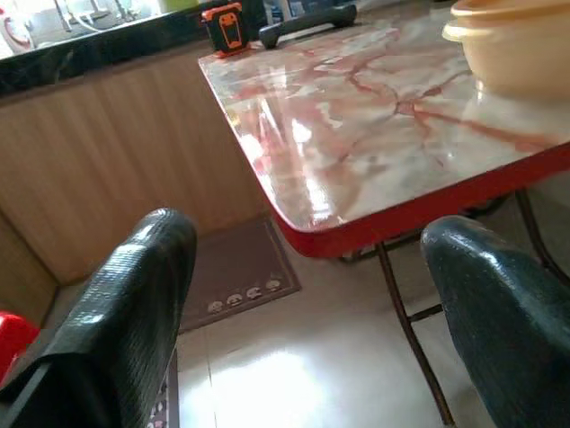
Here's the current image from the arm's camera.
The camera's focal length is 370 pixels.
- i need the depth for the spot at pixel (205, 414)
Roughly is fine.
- 883 millimeters.
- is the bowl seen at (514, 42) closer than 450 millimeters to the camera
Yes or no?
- Yes.
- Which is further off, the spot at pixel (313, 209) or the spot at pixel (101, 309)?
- The spot at pixel (313, 209).
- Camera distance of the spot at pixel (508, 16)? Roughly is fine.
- 230 millimeters.
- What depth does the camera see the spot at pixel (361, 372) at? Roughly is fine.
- 884 millimeters.
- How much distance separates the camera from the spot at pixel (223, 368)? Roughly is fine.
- 976 millimeters.
